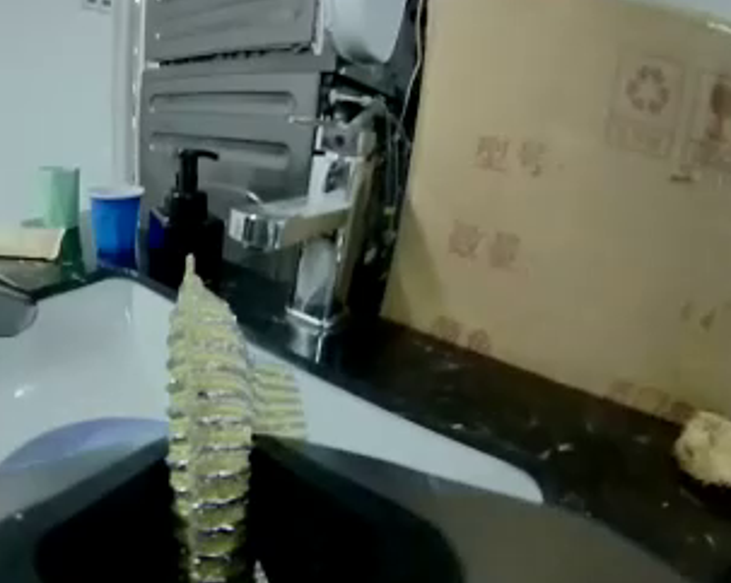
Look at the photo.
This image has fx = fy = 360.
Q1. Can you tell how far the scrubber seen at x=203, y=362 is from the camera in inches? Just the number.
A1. 3.5

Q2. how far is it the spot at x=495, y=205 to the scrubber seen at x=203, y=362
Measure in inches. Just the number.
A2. 10.8

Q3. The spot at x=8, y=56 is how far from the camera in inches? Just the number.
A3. 40.9

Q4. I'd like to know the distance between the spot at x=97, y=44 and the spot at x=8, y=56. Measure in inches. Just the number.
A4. 23.5

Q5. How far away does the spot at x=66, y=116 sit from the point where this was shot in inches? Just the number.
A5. 59.1

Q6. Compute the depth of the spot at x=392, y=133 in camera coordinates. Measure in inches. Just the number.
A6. 34.0

